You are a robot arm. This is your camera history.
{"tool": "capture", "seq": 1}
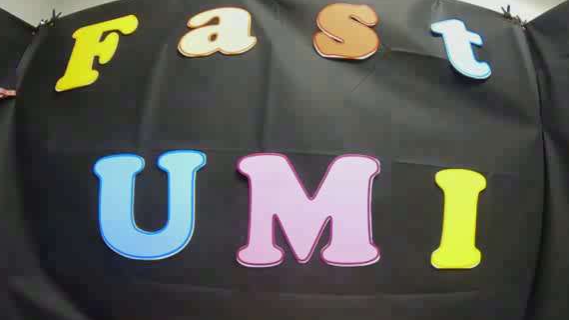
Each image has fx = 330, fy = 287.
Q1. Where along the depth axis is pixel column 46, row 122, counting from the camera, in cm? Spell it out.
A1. Ninety-one centimetres

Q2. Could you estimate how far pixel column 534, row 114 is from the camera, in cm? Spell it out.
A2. Ninety-one centimetres

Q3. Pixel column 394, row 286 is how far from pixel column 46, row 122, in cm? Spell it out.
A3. One hundred twenty-six centimetres

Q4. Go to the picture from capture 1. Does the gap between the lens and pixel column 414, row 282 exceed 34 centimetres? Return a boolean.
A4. True

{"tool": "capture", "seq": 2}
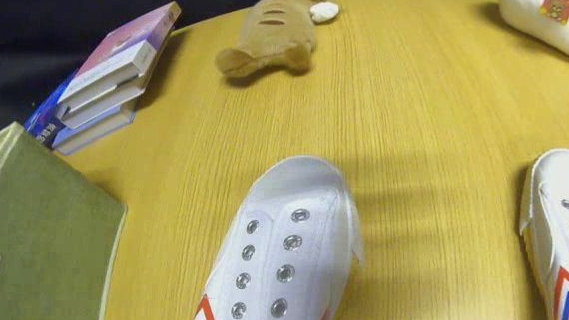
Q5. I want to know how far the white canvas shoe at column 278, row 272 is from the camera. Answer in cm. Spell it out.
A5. Fifteen centimetres

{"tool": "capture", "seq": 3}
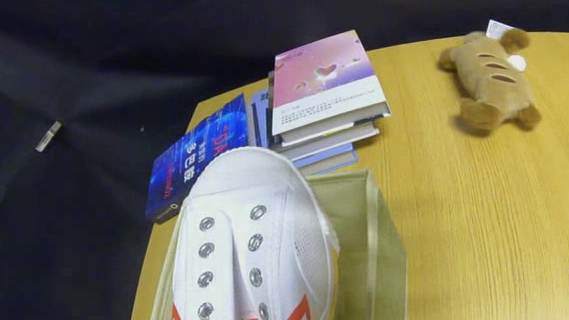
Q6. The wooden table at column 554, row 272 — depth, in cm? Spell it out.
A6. Twenty-four centimetres

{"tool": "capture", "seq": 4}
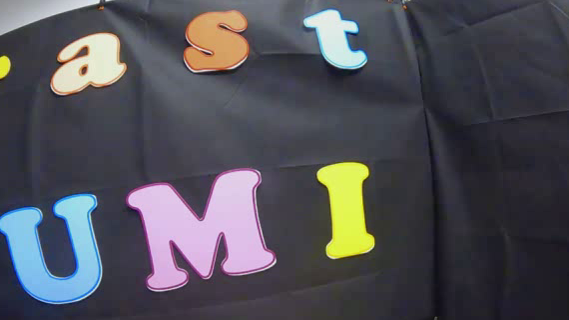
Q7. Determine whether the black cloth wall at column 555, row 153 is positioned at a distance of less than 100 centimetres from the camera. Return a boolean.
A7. True

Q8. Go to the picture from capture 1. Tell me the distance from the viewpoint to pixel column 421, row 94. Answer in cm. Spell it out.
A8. Ninety-three centimetres

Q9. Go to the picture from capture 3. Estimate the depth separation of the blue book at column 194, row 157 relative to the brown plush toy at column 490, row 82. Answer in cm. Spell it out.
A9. Twenty-three centimetres

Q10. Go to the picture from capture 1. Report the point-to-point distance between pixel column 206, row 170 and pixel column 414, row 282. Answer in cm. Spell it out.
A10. Sixty-six centimetres

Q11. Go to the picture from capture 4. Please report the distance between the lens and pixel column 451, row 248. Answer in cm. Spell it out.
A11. Ninety-nine centimetres

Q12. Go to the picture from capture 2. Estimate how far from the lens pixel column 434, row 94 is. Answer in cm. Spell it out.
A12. Thirty-one centimetres

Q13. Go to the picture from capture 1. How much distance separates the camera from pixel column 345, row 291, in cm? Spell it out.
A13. Seventy-six centimetres

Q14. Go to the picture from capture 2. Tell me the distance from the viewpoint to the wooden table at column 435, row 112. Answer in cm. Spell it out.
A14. Thirty centimetres

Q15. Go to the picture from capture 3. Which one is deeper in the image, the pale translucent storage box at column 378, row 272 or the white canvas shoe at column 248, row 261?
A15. The pale translucent storage box

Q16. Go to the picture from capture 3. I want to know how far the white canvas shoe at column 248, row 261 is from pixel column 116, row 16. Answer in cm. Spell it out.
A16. Seventy-nine centimetres

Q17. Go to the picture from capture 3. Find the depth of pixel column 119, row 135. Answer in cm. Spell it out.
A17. Ninety-five centimetres

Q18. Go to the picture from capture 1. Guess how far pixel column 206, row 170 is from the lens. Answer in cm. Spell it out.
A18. Eighty-five centimetres

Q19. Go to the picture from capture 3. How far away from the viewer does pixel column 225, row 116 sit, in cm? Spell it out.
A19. Sixty-two centimetres

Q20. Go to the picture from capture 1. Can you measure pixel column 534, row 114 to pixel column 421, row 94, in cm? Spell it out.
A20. Forty-six centimetres

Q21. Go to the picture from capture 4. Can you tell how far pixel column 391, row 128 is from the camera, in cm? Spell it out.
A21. One hundred six centimetres

